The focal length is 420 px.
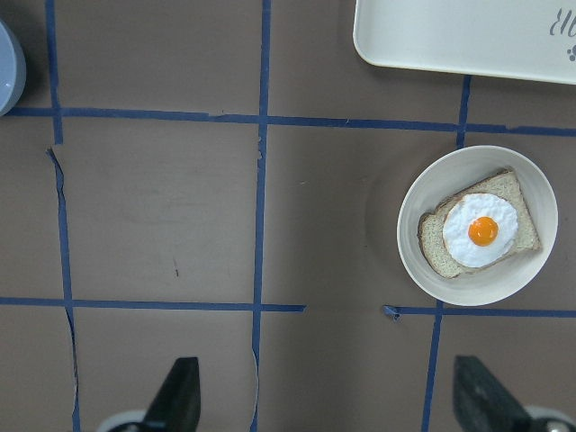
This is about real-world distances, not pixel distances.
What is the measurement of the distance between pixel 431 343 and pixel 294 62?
0.401m

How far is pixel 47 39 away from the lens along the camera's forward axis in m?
0.468

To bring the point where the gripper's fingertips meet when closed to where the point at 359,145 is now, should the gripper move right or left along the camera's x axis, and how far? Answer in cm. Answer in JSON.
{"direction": "right", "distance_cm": 7.1}

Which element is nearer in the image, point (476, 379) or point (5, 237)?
point (476, 379)

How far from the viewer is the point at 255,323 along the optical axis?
21.46 inches

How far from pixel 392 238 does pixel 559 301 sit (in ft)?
0.808

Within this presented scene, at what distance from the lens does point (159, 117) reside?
0.490 metres

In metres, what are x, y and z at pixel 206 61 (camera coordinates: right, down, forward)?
(-0.096, -0.179, 0.479)

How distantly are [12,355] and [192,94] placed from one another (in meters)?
0.412

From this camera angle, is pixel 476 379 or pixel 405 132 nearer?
pixel 476 379

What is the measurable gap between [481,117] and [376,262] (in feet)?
0.712

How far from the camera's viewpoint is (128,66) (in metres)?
0.477

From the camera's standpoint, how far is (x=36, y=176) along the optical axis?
1.632 feet

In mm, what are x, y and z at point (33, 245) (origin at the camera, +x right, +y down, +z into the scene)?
(-316, 34, 514)

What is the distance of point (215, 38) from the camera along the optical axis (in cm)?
47.5

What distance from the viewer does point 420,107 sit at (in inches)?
19.61

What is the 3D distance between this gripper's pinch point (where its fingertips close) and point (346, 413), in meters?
0.472

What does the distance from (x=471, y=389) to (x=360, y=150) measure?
1.311 feet

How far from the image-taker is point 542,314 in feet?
1.832

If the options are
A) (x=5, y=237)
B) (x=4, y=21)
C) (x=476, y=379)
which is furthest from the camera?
(x=5, y=237)

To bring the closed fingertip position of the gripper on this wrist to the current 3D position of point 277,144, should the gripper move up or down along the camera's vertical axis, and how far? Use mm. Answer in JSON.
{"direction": "up", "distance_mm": 145}

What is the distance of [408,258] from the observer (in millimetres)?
512

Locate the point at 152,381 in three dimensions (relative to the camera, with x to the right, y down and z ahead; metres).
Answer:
(-0.184, 0.218, 0.556)

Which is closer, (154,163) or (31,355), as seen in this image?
(154,163)

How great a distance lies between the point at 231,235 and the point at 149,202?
0.107 m

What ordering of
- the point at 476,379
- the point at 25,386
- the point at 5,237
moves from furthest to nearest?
the point at 25,386
the point at 5,237
the point at 476,379

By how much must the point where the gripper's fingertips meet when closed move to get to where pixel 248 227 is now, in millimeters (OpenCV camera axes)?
(-64, -46, 359)
